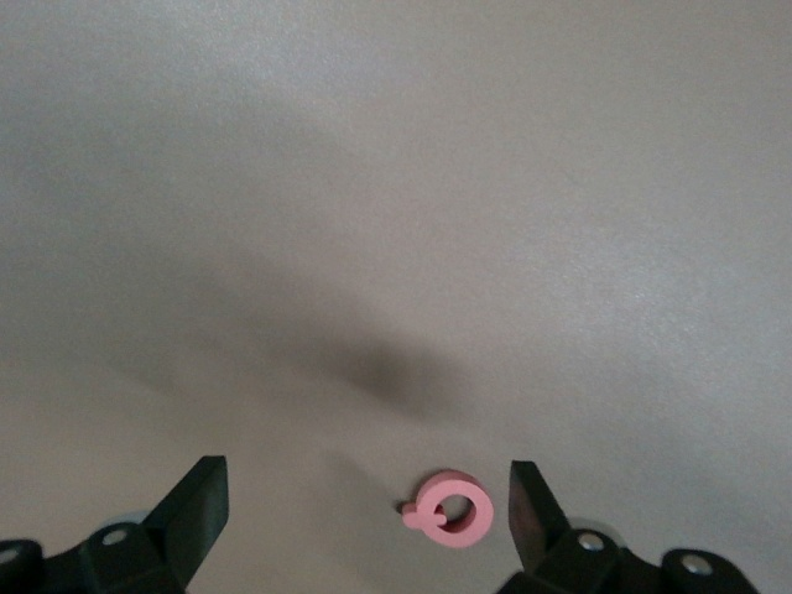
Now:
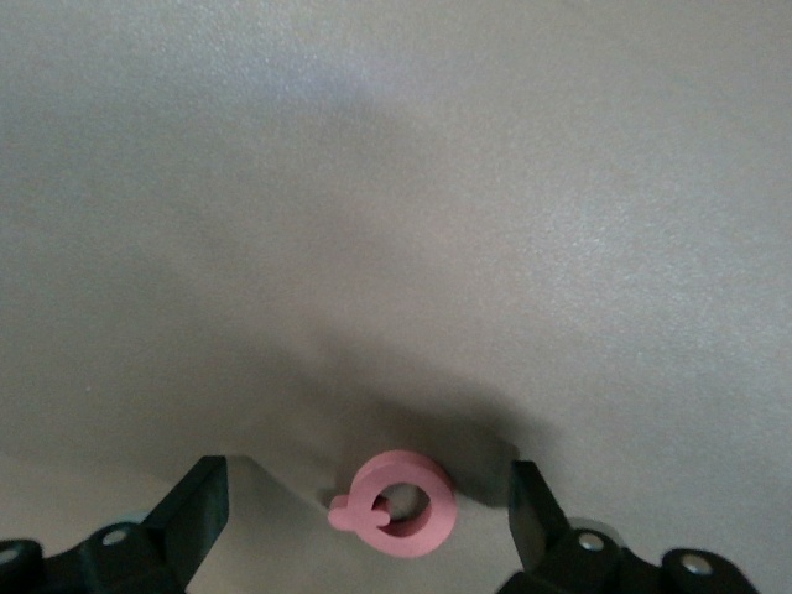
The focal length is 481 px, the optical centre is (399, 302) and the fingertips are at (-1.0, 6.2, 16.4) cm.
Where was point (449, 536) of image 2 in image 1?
[488, 532]
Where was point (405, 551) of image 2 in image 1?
[457, 543]
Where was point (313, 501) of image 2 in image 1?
[390, 508]
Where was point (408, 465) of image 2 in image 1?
[459, 481]
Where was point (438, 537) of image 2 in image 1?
[480, 533]
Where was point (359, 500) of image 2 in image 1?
[424, 507]
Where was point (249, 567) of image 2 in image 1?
[338, 557]
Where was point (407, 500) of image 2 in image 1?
[459, 507]
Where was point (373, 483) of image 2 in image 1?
[434, 494]
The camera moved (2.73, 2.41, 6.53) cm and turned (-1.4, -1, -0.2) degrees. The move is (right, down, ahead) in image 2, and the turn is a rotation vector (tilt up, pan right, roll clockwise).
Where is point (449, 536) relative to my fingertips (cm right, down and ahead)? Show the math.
In image 1: (488, 532)
Lens distortion: small
Corrected for the turn = (488, 532) rotated by (1.4, 1, 0.2) degrees = (495, 519)
Parallax in x = 495 - 449 = 46 px
Pixels from centre = 495 - 399 = 96 px
Depth = (focal length · move right - pixels from centre · move ahead) / parallax = (481 · 2.73 - 96 · 6.53) / 46 = (1313.13 - 626.88) / 46 = 686.25 / 46 = 14.9 cm
Right of the camera = (x - centre x) · depth / focal length = (449 - 399) · 14.9 / 481 = 1.5 cm
Down from the camera = (y - centre y) · depth / focal length = (536 - 302) · 14.9 / 481 = 7.2 cm
Offset = (right, down, depth) - fingertips = (1.5, 7.2, 14.9) - (-1.0, 6.2, 16.4) = (2.5, 1.0, -1.5) cm
If I closed now, would that point be between the fingertips? maybe
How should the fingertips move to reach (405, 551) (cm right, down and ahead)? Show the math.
In image 1: (457, 543)
Lens distortion: small
Corrected for the turn = (457, 543) rotated by (1.4, 1, 0.2) degrees = (464, 529)
Parallax in x = 464 - 405 = 59 px
Pixels from centre = 464 - 399 = 65 px
Depth = (focal length · move right - pixels from centre · move ahead) / parallax = (481 · 2.73 - 65 · 6.53) / 59 = (1313.13 - 424.45) / 59 = 888.68 / 59 = 15.1 cm
Right of the camera = (x - centre x) · depth / focal length = (405 - 399) · 15.1 / 481 = 0.2 cm
Down from the camera = (y - centre y) · depth / focal length = (551 - 302) · 15.1 / 481 = 7.8 cm
Offset = (right, down, depth) - fingertips = (0.2, 7.8, 15.1) - (-1.0, 6.2, 16.4) = (1.2, 1.6, -1.3) cm
If I closed now, would that point be between the fingertips? maybe
